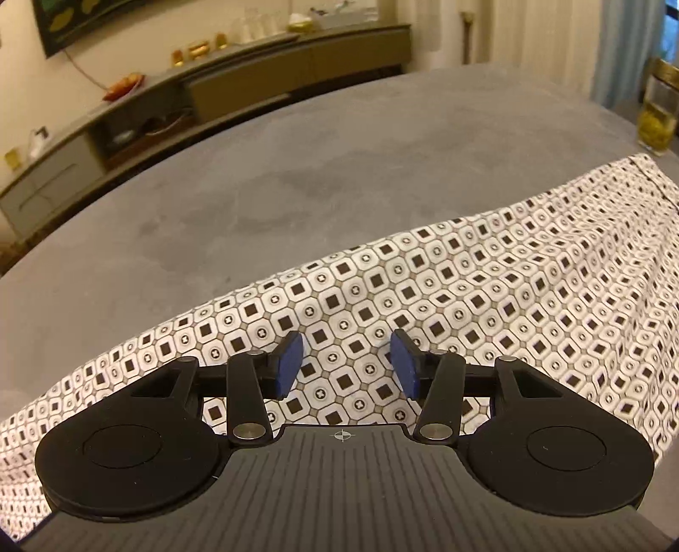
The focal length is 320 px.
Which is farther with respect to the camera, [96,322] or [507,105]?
[507,105]

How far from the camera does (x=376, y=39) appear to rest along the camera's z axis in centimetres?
131.3

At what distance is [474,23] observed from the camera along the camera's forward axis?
4.420ft

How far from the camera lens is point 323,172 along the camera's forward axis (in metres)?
0.298

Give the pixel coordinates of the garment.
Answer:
[425,297]

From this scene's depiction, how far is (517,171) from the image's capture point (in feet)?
0.918

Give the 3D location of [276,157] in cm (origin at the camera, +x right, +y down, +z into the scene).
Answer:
(-7.7, -12.2, 32.6)

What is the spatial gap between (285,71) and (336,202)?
132.8cm

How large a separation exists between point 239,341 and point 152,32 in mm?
1758

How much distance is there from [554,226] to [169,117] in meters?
1.635

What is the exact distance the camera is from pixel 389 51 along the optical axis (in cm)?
139.0

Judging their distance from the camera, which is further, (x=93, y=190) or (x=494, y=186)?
(x=93, y=190)

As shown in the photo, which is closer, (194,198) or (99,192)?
(194,198)

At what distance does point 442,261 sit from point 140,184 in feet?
1.217

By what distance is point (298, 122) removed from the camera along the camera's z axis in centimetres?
37.8

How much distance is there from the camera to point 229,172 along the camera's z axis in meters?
0.318

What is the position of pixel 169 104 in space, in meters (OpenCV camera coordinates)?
(-0.894, -0.829, 1.259)

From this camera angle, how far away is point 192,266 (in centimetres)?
23.7
